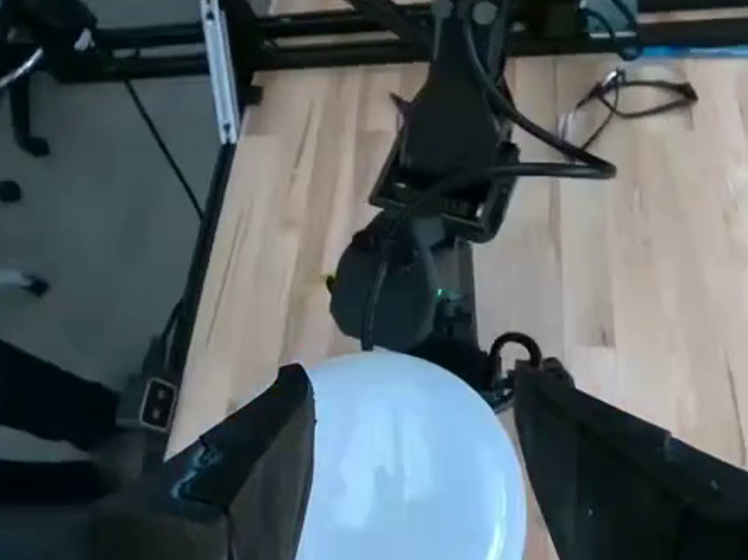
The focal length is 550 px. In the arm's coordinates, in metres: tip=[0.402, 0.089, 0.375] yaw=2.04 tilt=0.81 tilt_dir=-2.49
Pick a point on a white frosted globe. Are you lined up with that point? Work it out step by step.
White frosted globe: at (400, 498)
Spot straight below the gripper: (470, 511)
Error right in the image ≈ -0.015 m
Error up in the image ≈ -0.014 m, after correcting for the viewing angle (in raw pixels, the point is above the landing spot)
Image right, in the arm's axes = (cos(yaw), sin(yaw)) = (cos(2.04), sin(2.04)) = (-0.452, 0.892)
Image up, in the arm's axes = (-sin(yaw), cos(yaw)) = (-0.892, -0.452)
Move = error right × image right + error up × image up = -0.015 × (-0.452, 0.892) + (-0.014) × (-0.892, -0.452) = (0.019, -0.007) m
Target = tip + move = (0.402, 0.089) + (0.019, -0.007) = (0.421, 0.082) m
Length of the move = √(0.019² + (-0.007)²) = 0.02025 m
Lined up (within 0.02 m)? 0.02025 ≥ 0.02, so no
